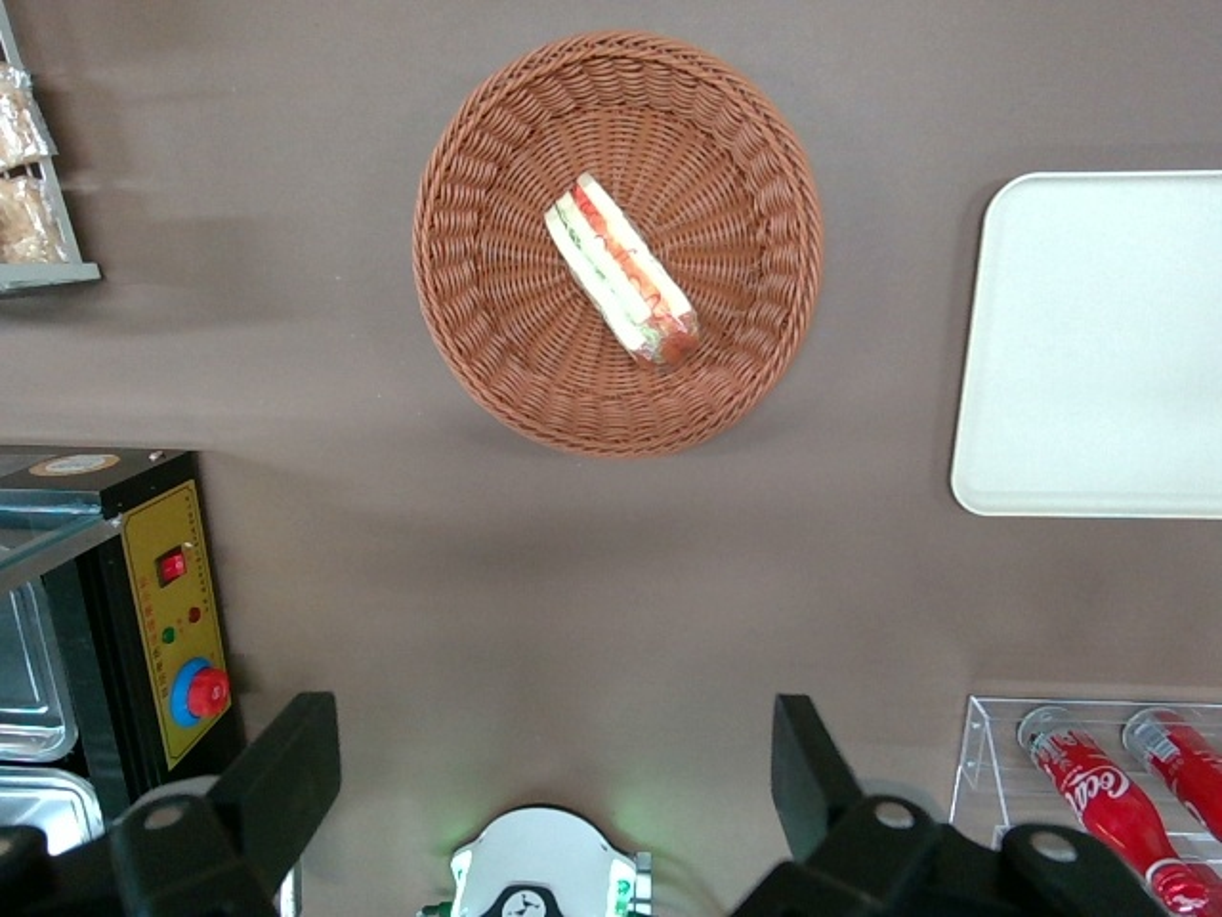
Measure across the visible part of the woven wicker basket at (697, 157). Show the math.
True size ~ 28.9 cm
Opposite edges: (415, 244), (821, 244)
Apparent size = 821 - 415 = 406 px
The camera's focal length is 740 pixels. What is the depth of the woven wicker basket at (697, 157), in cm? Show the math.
Depth = focal length * true size / apparent size = 740 * 28.9 / 406 = 52.7 cm
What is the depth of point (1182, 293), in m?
0.555
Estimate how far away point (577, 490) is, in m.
0.637
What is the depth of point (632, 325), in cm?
47.6
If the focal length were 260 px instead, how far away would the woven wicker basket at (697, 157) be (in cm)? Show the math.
Depth = focal length * true size / apparent size = 260 * 28.9 / 406 = 18.5 cm
